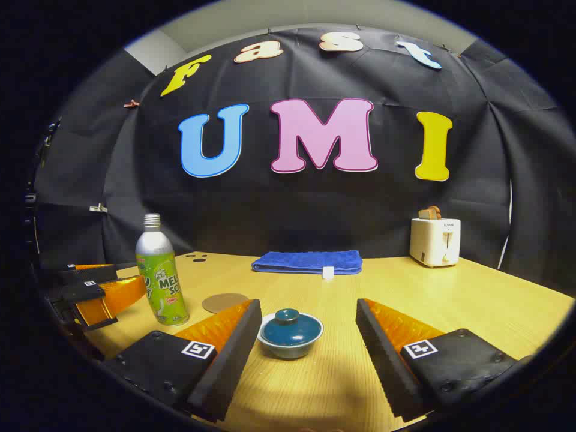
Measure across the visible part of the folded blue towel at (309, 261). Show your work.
True size ≈ 36.2 cm
Endpoints: (254, 261), (361, 261)
Size in pixels = 361 − 254 = 107 px
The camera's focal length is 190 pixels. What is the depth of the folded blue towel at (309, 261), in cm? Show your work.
Distance = focal length × true size / size in pixels = 190 × 36.2 / 107 = 64.3 cm
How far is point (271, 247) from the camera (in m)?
0.77
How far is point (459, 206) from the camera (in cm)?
60.3
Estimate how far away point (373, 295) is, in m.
0.39
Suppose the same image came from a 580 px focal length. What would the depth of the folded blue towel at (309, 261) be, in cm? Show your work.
Distance = focal length × true size / size in pixels = 580 × 36.2 / 107 = 196.2 cm
